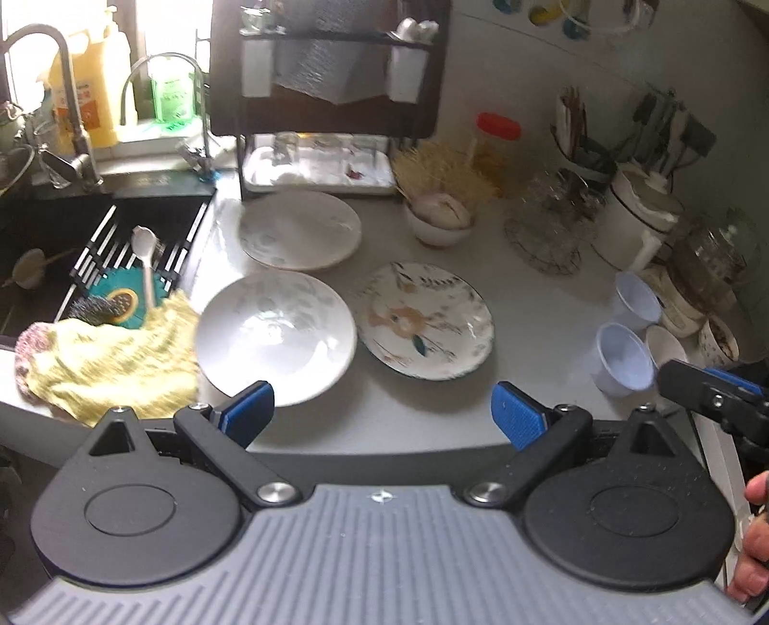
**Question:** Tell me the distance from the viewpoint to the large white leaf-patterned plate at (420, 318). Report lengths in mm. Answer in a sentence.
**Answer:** Looking through the camera, the large white leaf-patterned plate at (420, 318) is about 471 mm away.

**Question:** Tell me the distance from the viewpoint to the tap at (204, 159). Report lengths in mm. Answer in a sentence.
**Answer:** Looking through the camera, the tap at (204, 159) is about 581 mm away.

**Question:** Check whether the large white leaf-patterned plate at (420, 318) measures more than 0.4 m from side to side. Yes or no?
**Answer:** no

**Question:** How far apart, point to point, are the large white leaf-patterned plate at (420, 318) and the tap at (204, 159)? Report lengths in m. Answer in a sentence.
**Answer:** A string stretched from the large white leaf-patterned plate at (420, 318) to the tap at (204, 159) would measure 0.50 m.

